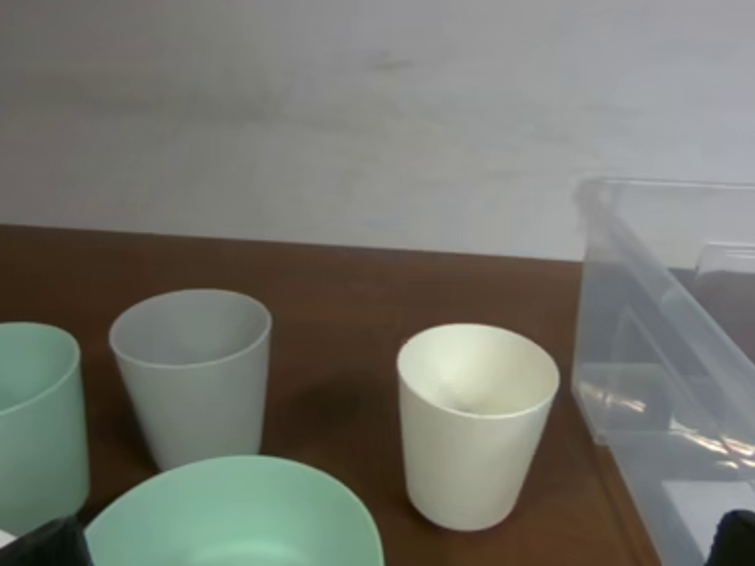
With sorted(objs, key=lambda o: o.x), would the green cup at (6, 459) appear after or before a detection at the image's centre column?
before
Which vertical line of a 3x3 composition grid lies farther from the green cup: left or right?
right
